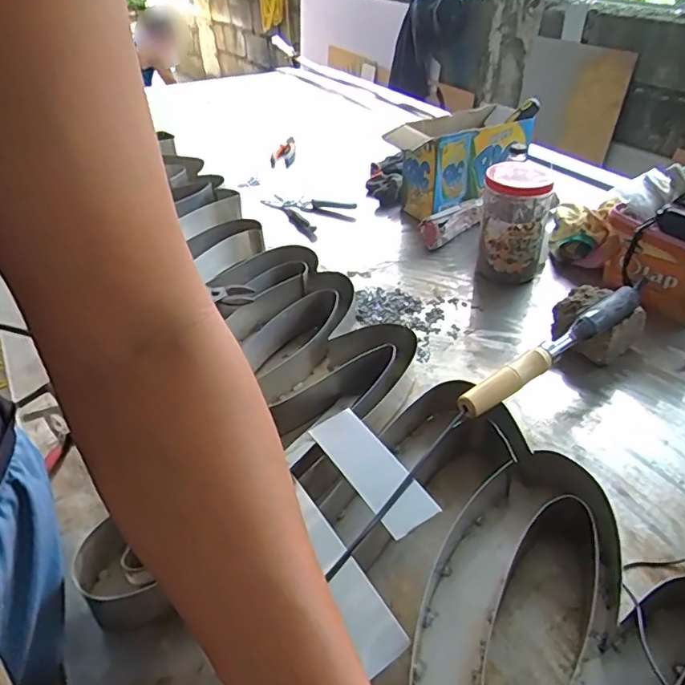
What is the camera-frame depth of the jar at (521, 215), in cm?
87.6
